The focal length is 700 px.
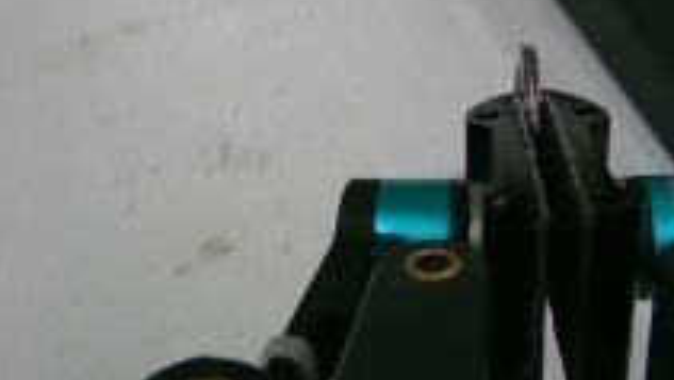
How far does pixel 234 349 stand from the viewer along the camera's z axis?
0.200 m

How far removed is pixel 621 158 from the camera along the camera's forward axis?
0.213m

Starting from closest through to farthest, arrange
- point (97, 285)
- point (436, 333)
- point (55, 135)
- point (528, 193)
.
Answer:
point (436, 333), point (528, 193), point (97, 285), point (55, 135)

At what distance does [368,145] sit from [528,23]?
77 mm

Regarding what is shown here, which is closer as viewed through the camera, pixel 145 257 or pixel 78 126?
pixel 145 257

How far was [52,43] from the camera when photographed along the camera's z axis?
0.858ft

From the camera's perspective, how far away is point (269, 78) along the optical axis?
0.243m

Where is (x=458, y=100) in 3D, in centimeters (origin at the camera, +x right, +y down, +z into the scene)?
(4.1, -3.0, 23.0)

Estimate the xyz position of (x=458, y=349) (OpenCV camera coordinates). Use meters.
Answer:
(0.010, 0.013, 0.058)

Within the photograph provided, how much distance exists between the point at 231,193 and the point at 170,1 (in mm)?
87

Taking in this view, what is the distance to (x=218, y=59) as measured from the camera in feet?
0.818

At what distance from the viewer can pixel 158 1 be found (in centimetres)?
26.6

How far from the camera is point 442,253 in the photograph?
71 mm

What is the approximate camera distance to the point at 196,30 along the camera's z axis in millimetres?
257

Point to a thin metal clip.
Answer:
(525, 84)

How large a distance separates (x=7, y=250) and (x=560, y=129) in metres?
0.183

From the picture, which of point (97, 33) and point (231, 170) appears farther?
point (97, 33)

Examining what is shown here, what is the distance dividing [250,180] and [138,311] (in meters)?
0.048
